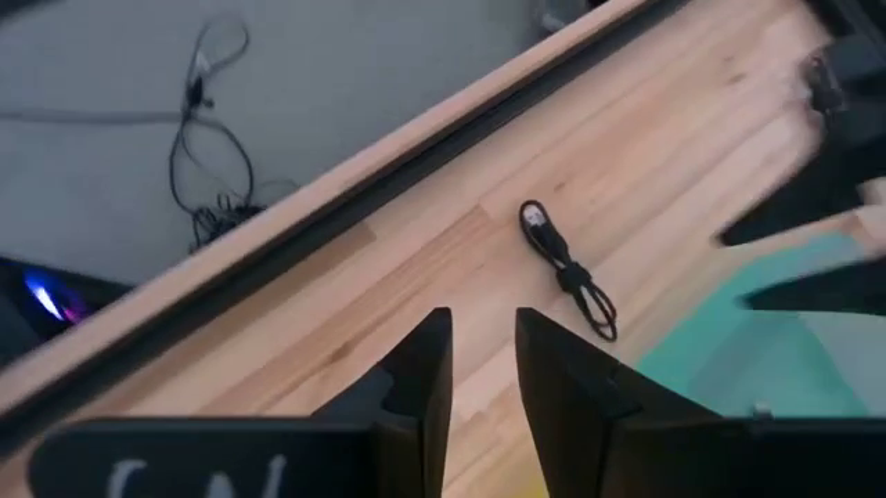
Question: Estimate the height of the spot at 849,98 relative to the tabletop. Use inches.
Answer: 6.3

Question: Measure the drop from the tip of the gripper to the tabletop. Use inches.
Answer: 8.2

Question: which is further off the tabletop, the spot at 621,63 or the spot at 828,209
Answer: spot at 828,209

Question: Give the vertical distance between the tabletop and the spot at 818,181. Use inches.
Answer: 5.7

